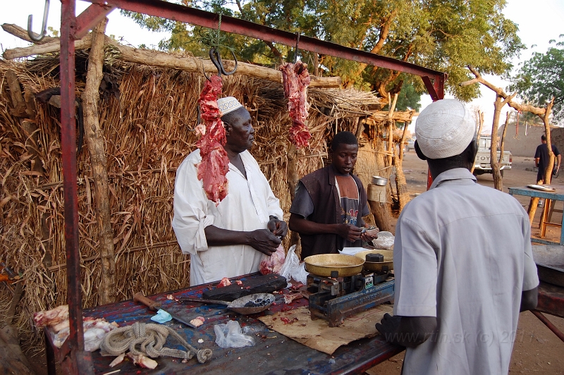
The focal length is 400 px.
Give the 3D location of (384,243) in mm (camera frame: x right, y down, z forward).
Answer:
(851, 465, 3309)

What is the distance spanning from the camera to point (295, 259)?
3125mm

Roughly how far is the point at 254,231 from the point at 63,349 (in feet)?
4.89

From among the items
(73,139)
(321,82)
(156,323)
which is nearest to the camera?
(73,139)

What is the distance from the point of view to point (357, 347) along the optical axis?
1.95 metres

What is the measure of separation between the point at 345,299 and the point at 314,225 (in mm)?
1510

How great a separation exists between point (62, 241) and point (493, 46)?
1667cm

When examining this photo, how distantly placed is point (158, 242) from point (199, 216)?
87.4 inches

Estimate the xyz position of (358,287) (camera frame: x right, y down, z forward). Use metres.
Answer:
(0.45, 0.59, 2.33)

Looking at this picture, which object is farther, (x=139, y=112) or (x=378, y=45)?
(x=378, y=45)

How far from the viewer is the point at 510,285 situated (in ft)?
5.73

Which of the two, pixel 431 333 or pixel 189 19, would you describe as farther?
pixel 189 19

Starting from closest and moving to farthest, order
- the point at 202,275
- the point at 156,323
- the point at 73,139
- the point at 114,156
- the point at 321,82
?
the point at 73,139 < the point at 156,323 < the point at 202,275 < the point at 114,156 < the point at 321,82

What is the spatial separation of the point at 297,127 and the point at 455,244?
2431 millimetres

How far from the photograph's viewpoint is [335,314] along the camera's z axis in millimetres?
2104

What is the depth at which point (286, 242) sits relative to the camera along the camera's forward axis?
6402 mm

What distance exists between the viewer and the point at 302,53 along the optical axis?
12492 millimetres

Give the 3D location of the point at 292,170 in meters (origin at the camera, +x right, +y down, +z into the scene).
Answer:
(0.16, -0.25, 6.05)

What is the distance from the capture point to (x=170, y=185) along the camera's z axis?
485 centimetres

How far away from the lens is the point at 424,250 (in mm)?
1609

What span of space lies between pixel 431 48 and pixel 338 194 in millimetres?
11999

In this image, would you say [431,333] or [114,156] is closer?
[431,333]

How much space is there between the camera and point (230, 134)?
318cm
